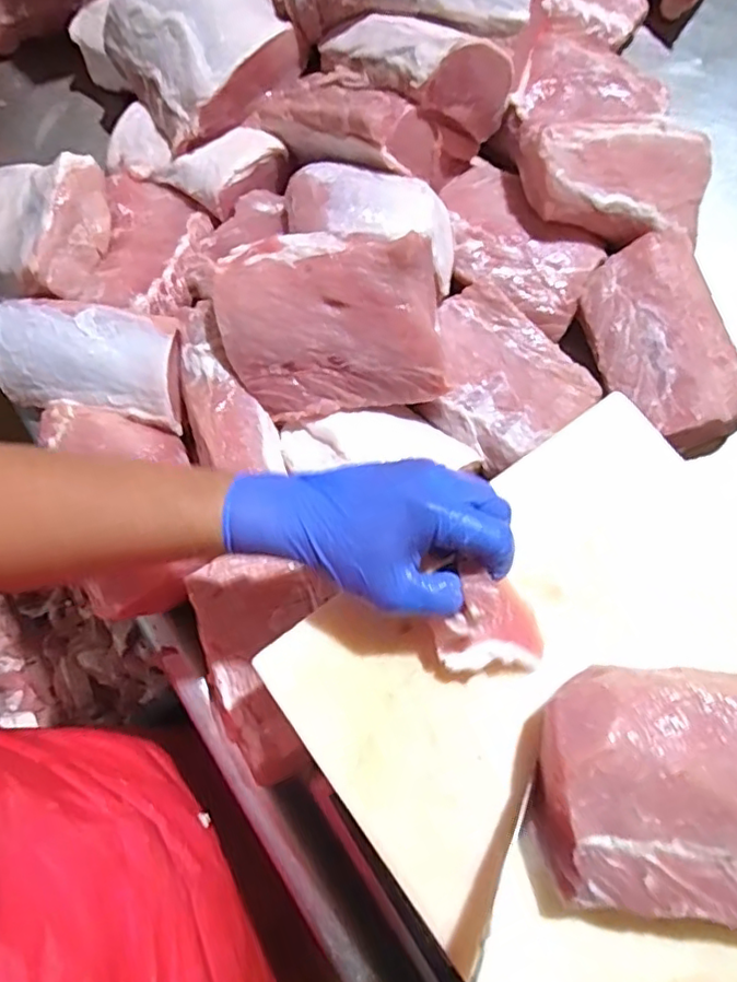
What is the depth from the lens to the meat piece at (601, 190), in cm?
55.6
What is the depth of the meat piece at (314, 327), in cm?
49.6
